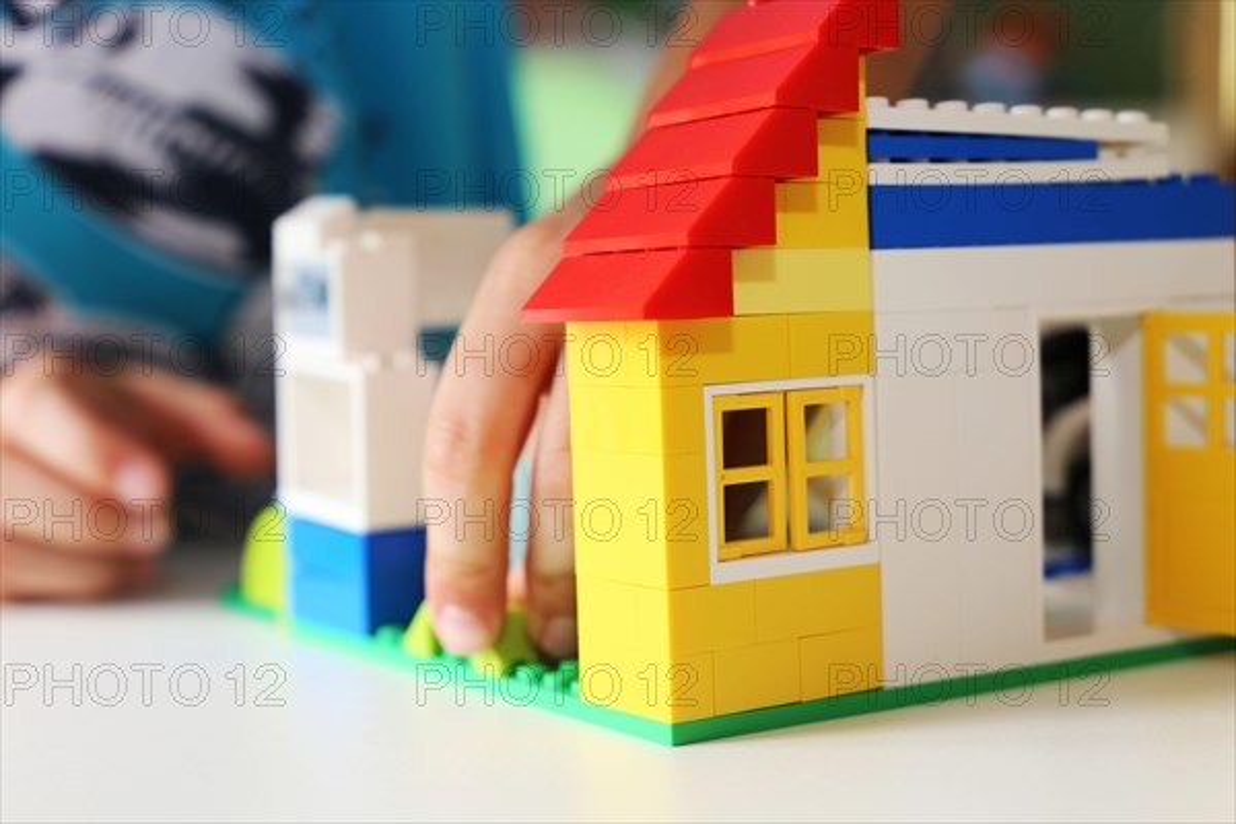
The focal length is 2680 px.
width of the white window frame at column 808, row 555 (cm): 3.0
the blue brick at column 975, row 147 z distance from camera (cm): 40.9
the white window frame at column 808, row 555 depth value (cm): 39.0
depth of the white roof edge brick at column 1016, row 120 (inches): 16.2
